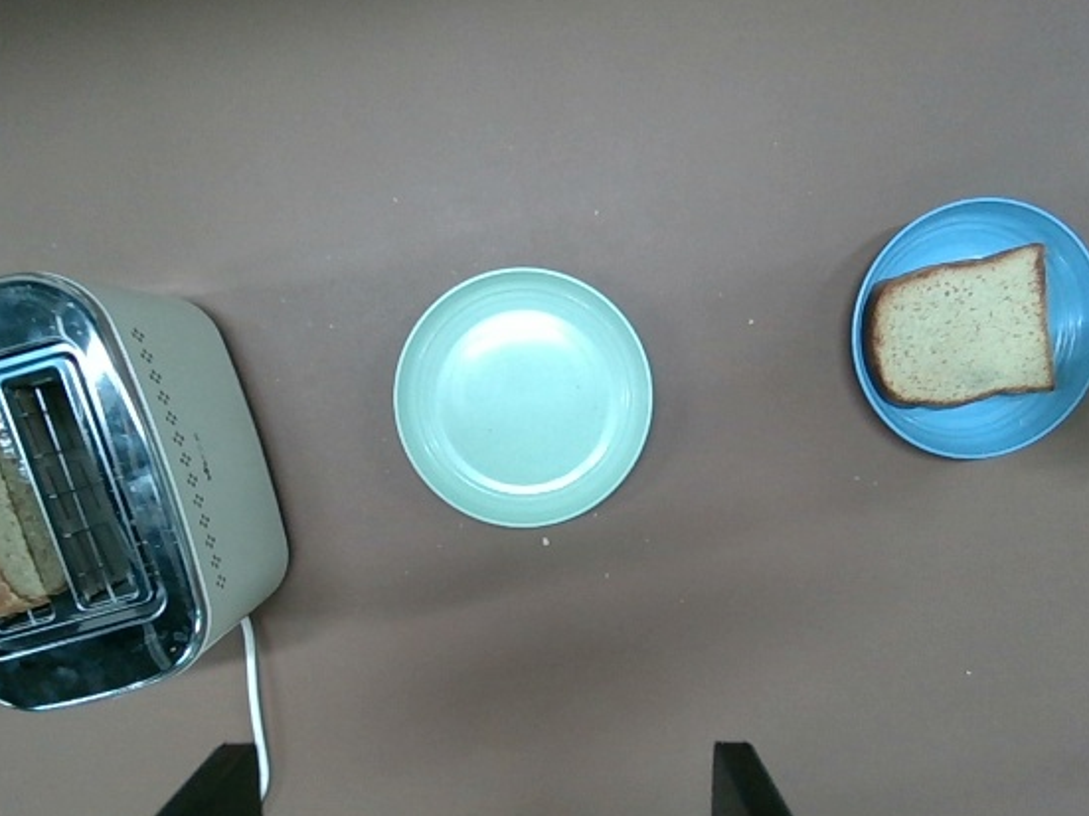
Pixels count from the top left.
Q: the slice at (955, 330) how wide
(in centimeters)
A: approximately 14 centimeters
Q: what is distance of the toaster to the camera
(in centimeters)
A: approximately 43 centimeters
